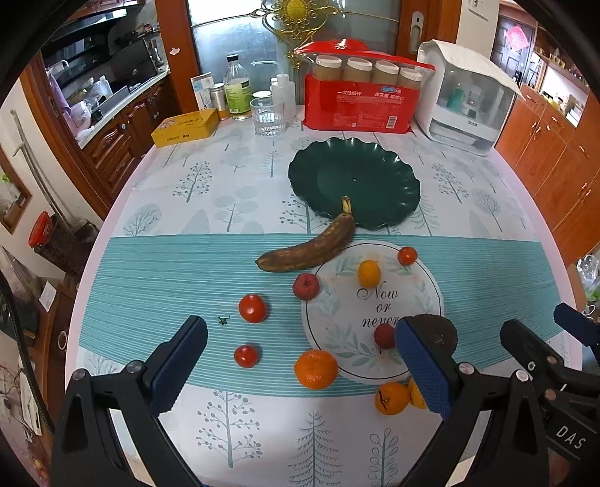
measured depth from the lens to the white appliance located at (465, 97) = 0.376 m
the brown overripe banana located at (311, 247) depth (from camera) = 0.298 m
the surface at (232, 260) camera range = 0.328 m
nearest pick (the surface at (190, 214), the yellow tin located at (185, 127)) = The surface at (190, 214)
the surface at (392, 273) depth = 0.312 m
